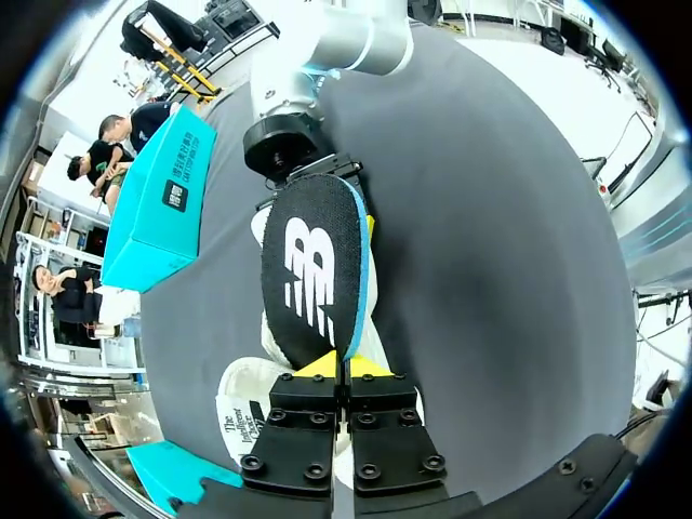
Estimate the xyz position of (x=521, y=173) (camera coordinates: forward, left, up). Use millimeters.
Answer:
(204, -221, 114)

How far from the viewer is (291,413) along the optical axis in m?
0.067

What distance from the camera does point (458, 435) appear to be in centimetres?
17.0

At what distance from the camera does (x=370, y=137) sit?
284 millimetres

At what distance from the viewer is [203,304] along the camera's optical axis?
323 millimetres

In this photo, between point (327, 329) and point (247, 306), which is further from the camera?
point (247, 306)

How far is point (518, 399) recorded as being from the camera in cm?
15.7

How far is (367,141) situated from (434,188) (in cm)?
12.0

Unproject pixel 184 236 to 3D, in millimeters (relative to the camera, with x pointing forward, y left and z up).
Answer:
(333, 285, 51)

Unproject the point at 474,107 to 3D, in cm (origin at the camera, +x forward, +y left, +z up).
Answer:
(24.2, -19.6, 23.8)

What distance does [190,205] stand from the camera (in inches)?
14.03

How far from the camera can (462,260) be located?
0.701 feet

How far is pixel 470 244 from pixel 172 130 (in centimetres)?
56.8

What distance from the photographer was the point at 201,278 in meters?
0.337

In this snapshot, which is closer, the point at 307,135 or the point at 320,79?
the point at 307,135

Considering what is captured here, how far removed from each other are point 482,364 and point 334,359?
0.575 feet

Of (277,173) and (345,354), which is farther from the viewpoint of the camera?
(277,173)

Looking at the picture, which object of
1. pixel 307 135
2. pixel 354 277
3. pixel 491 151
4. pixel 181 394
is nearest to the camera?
pixel 354 277

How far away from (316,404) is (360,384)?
1.9 centimetres

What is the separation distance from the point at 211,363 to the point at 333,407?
32.4 centimetres

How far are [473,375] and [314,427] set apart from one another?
19.5cm

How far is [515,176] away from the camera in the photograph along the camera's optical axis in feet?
0.678

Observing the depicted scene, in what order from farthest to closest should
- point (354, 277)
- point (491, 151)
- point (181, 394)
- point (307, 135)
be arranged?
point (181, 394) → point (491, 151) → point (307, 135) → point (354, 277)
